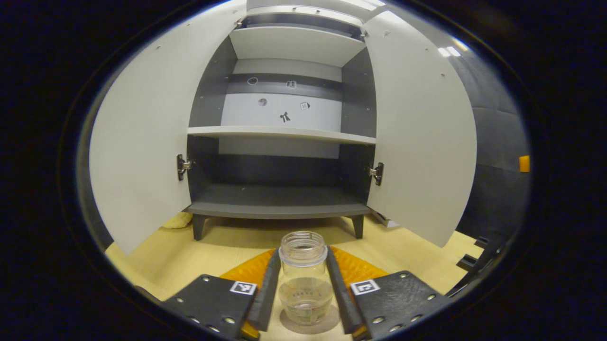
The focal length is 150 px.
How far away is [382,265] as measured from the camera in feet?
0.966

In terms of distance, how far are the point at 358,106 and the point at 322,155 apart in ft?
0.848

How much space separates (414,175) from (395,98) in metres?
0.205

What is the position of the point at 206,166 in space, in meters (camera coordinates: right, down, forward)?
(-0.306, -0.024, 0.412)

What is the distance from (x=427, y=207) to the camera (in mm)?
196

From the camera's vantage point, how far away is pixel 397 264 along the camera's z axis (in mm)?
286

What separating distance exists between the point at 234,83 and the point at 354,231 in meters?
0.811

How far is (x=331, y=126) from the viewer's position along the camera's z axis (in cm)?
62.5

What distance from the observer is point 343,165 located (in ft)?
1.813

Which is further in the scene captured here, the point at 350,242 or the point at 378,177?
the point at 350,242

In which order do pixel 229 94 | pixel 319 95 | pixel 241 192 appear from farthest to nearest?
pixel 319 95
pixel 229 94
pixel 241 192

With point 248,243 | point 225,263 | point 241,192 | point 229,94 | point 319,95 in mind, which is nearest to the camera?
point 225,263

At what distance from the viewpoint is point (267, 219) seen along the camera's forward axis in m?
0.510

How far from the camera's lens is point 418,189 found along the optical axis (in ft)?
0.737

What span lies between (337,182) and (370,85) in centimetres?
42.6

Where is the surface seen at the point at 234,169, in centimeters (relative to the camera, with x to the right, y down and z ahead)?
(-26.1, -1.6, 52.8)

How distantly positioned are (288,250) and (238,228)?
40.9 centimetres

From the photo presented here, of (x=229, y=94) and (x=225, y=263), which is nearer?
(x=225, y=263)

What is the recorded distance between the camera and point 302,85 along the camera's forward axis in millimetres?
552

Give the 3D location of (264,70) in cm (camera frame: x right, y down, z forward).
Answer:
(-16.7, -50.3, 49.9)

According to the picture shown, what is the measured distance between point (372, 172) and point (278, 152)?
34.6 cm

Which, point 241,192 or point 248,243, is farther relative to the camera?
point 241,192

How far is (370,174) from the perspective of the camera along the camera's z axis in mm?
358
